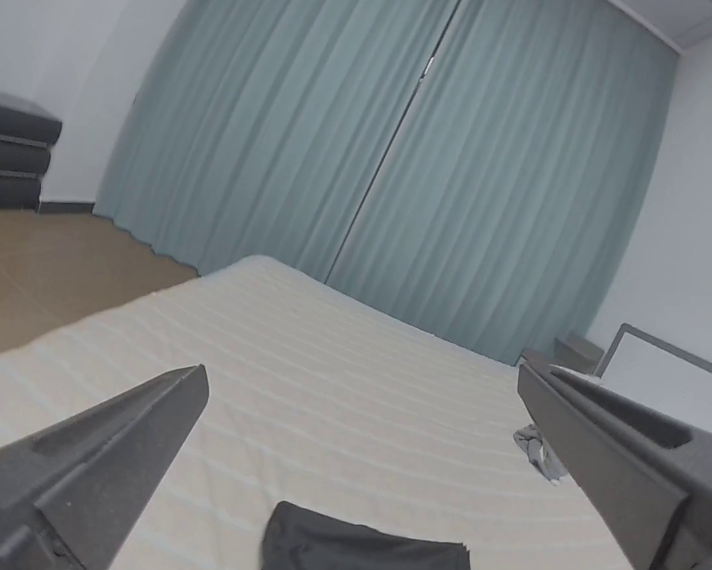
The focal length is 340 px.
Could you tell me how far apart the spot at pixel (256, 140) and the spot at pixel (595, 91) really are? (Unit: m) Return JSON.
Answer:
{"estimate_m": 2.16}
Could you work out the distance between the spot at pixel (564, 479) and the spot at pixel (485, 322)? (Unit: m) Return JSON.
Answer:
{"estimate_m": 1.26}
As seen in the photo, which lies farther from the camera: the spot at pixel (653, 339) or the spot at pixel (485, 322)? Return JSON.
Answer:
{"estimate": "spot at pixel (485, 322)"}
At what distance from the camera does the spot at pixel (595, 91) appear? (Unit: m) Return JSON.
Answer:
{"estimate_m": 1.63}
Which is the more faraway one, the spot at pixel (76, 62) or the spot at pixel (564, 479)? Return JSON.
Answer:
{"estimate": "spot at pixel (76, 62)"}
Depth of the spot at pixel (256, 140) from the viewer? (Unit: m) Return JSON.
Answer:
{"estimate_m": 1.79}
